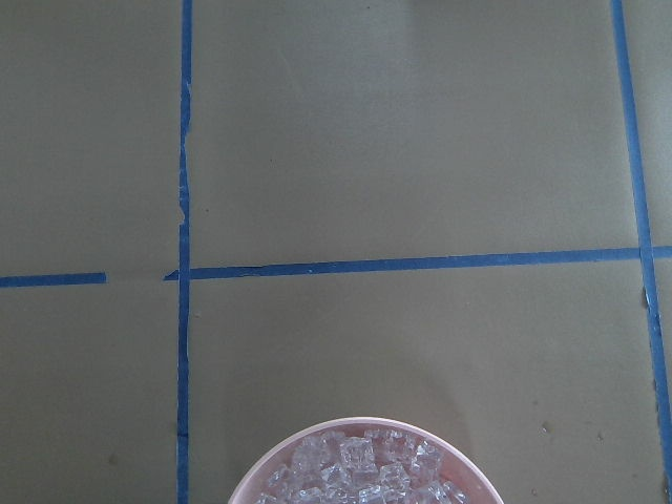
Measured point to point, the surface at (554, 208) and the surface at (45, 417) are 486 mm apart.
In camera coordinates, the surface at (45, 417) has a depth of 428 mm.
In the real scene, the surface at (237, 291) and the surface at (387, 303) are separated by 134 mm, point to point.
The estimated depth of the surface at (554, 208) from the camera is 427 mm.
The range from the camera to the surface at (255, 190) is 443 mm.
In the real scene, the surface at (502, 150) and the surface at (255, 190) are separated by 226 mm, point to point.
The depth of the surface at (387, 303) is 425 mm.
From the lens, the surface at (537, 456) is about 402 mm away.
